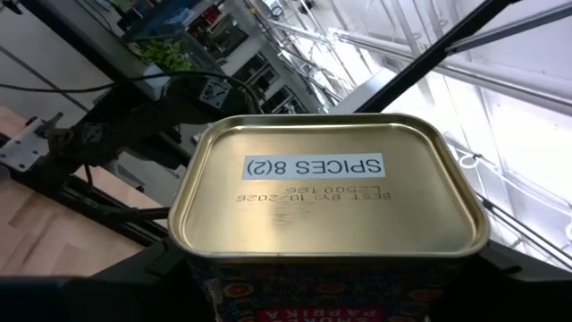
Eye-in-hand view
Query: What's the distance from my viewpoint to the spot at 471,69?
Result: Approx. 10 ft.
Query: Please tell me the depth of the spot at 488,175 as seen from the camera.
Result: Approx. 12 ft.
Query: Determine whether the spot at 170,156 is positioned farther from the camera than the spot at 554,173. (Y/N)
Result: N.
